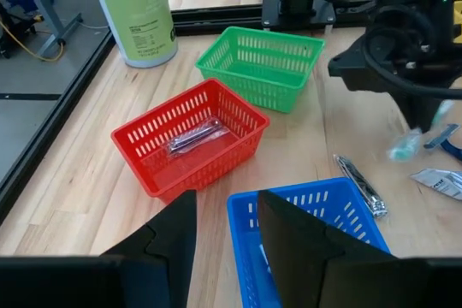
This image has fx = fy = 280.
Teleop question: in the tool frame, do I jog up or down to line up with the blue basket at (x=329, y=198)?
down

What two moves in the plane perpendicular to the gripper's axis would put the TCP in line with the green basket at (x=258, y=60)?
0.078m right, 0.049m up

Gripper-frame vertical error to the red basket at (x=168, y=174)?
0.083m down

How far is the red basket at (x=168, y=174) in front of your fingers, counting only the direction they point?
0.217m

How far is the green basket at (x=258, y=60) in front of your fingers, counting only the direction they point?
0.375m

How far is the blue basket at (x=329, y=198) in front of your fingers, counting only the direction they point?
0.132m

